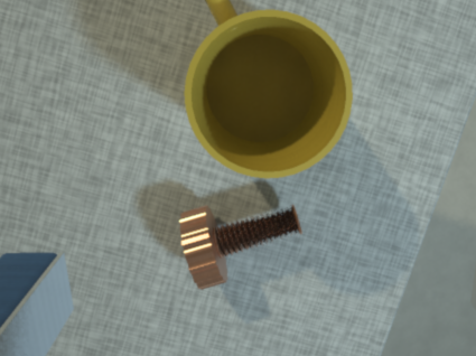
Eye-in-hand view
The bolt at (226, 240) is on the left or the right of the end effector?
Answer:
Left.
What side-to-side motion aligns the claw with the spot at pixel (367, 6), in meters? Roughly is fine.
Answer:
Right by 0.06 m.
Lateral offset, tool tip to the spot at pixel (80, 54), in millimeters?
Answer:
Left by 118 mm.
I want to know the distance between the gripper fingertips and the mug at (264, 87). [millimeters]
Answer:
202 mm.
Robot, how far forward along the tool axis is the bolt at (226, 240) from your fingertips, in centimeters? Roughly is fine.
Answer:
16 cm.
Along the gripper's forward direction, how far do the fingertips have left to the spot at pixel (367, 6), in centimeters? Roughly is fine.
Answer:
22 cm.
